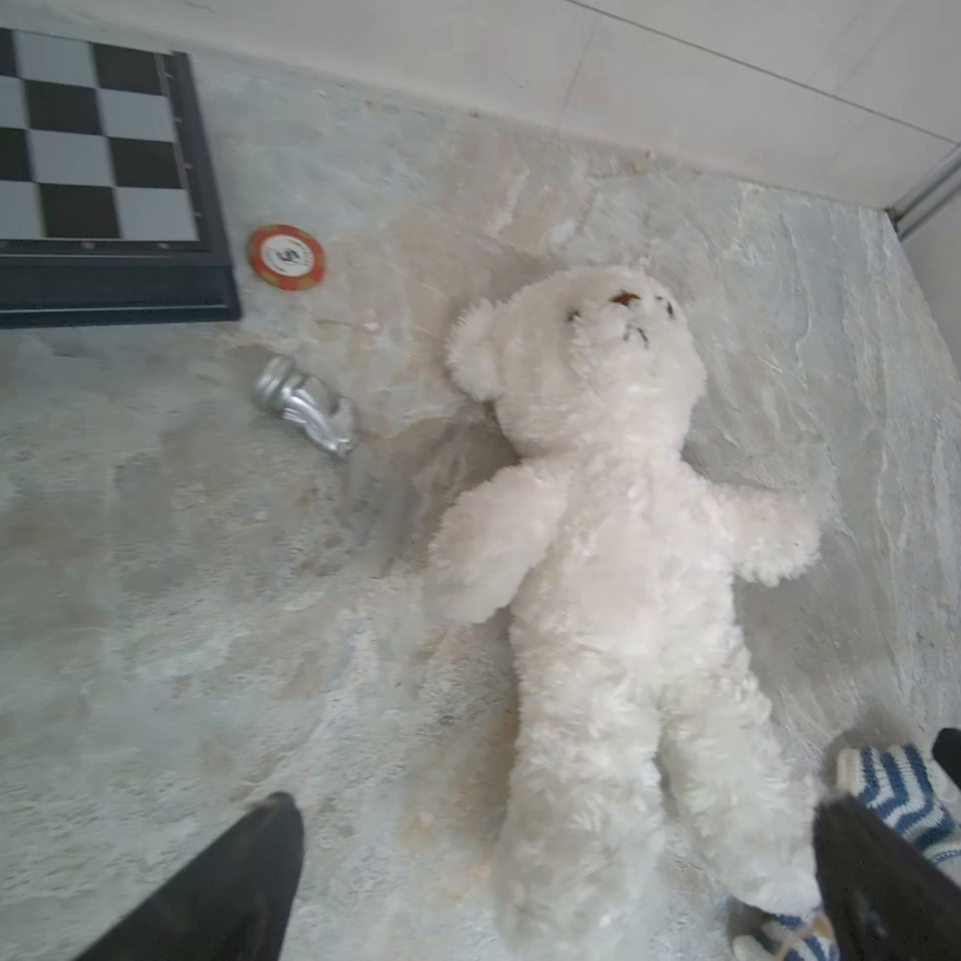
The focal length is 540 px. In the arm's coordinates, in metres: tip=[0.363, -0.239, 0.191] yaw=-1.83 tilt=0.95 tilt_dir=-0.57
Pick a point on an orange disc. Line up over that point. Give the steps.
Orange disc: pixel (285, 251)
Where the gripper would land: (392, 790)
Gap right in the image ≈ -0.092 m
Gap up in the image ≈ 0.260 m
Image right, in the arm's axes = (cos(yaw), sin(yaw)) = (cos(-1.83), sin(-1.83)) = (-0.256, -0.967)
Image up, in the arm's axes = (-sin(yaw), cos(yaw)) = (0.967, -0.256)
Move = gap right × image right + gap up × image up = -0.092 × (-0.256, -0.967) + 0.260 × (0.967, -0.256) = (0.275, 0.022) m
Goal = tip + move = (0.363, -0.239) + (0.275, 0.022) = (0.638, -0.217) m
Length of the move = √(0.275² + 0.022²) = 0.276 m
Already lined up (within 0.02 m)? 0.276 ≥ 0.02, so no
